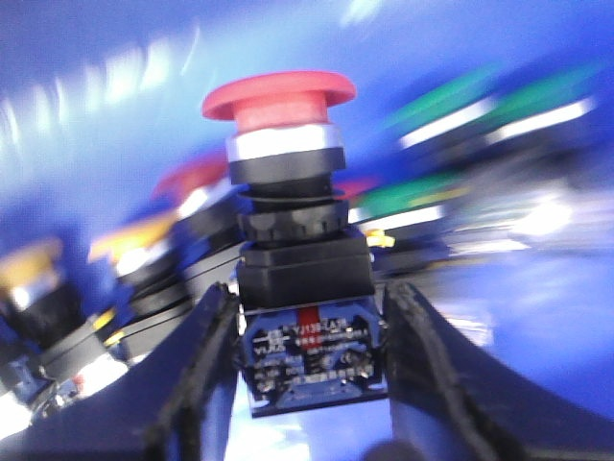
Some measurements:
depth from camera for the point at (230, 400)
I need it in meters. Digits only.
0.108
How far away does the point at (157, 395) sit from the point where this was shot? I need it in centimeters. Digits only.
6.9
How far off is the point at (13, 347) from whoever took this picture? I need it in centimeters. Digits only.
21.5
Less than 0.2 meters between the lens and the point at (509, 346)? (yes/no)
No
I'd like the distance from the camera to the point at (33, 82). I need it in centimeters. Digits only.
24.5
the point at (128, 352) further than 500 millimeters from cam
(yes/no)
No
